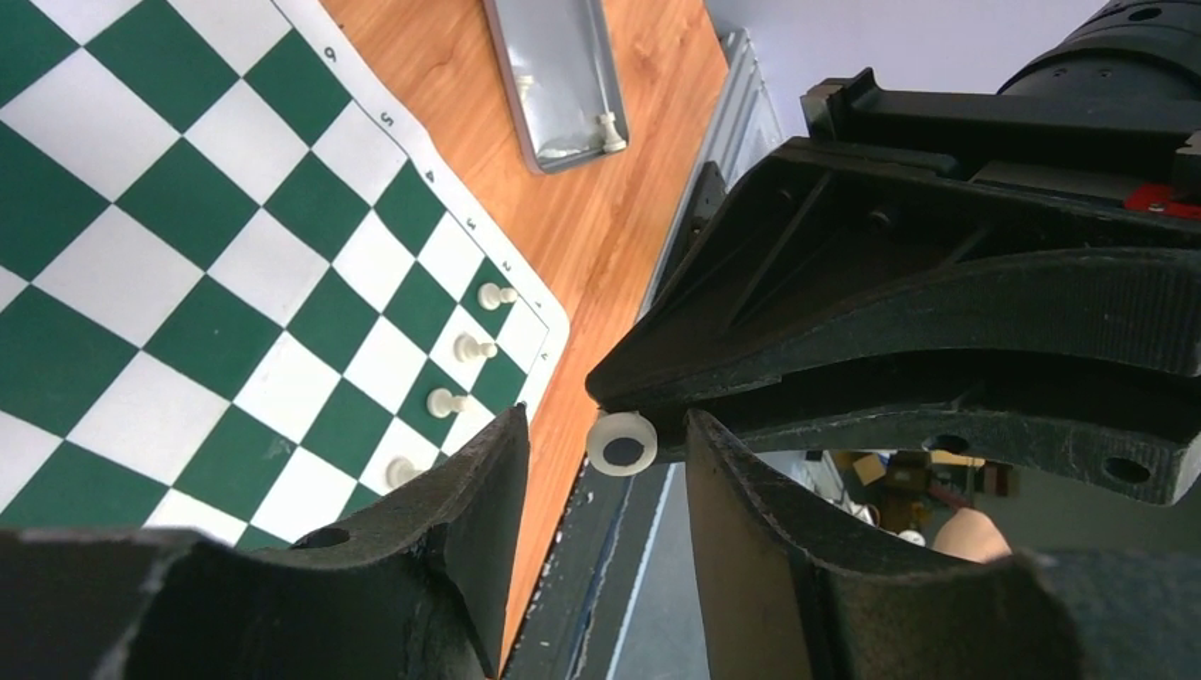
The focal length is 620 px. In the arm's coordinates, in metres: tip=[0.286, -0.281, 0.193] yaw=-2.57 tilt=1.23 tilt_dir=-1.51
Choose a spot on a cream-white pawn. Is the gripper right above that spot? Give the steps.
Cream-white pawn: pixel (473, 350)
Spot straight below the gripper: (605, 417)
Gap right in the picture ≈ 0.117 m (measured in the arm's xy plane; from this camera angle, the point appears left of the landing spot)
Gap up in the picture ≈ 0.027 m
Picture right, in the arm's axes = (cos(yaw), sin(yaw)) = (cos(-2.57), sin(-2.57)) = (-0.841, -0.541)
Picture up, in the arm's axes = (-sin(yaw), cos(yaw)) = (0.541, -0.841)
Move = gap right × picture right + gap up × picture up = 0.117 × (-0.841, -0.541) + 0.027 × (0.541, -0.841) = (-0.084, -0.086) m
Goal = tip + move = (0.286, -0.281) + (-0.084, -0.086) = (0.202, -0.367) m
Distance to move = √((-0.084)² + (-0.086)²) = 0.120 m
Lined up (within 0.02 m)? 0.120 ≥ 0.02, so no
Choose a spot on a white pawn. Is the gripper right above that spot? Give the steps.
White pawn: pixel (497, 296)
Spot straight below the gripper: (605, 417)
Gap right in the picture ≈ 0.135 m (measured in the arm's xy plane; from this camera angle, the point appears left of the landing spot)
Gap up in the picture ≈ 0.060 m
Picture right, in the arm's axes = (cos(yaw), sin(yaw)) = (cos(-2.57), sin(-2.57)) = (-0.841, -0.541)
Picture up, in the arm's axes = (-sin(yaw), cos(yaw)) = (0.541, -0.841)
Move = gap right × picture right + gap up × picture up = 0.135 × (-0.841, -0.541) + 0.060 × (0.541, -0.841) = (-0.081, -0.123) m
Goal = tip + move = (0.286, -0.281) + (-0.081, -0.123) = (0.205, -0.404) m
Distance to move = √((-0.081)² + (-0.123)²) = 0.147 m
Lined up (within 0.02 m)? 0.147 ≥ 0.02, so no
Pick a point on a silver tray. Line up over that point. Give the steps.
Silver tray: pixel (548, 31)
Spot straight below the gripper: (605, 417)
Gap right in the picture ≈ 0.177 m (measured in the arm's xy plane; from this camera angle, the point appears left of the landing spot)
Gap up in the picture ≈ 0.248 m
Picture right, in the arm's axes = (cos(yaw), sin(yaw)) = (cos(-2.57), sin(-2.57)) = (-0.841, -0.541)
Picture up, in the arm's axes = (-sin(yaw), cos(yaw)) = (0.541, -0.841)
Move = gap right × picture right + gap up × picture up = 0.177 × (-0.841, -0.541) + 0.248 × (0.541, -0.841) = (-0.015, -0.304) m
Goal = tip + move = (0.286, -0.281) + (-0.015, -0.304) = (0.271, -0.585) m
Distance to move = √((-0.015)² + (-0.304)²) = 0.304 m
Lined up to begin with (within 0.02 m)? 0.304 ≥ 0.02, so no
